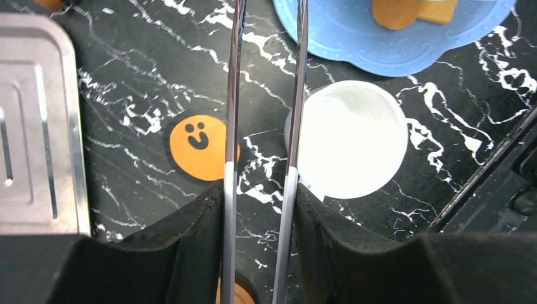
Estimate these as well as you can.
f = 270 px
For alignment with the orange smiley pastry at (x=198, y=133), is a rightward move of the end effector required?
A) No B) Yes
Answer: A)
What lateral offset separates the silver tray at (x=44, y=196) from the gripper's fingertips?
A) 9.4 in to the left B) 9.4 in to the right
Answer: A)
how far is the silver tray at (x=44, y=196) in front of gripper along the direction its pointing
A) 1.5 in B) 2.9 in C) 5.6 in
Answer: B)
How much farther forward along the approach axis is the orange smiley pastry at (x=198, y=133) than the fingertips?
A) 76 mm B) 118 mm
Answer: B)
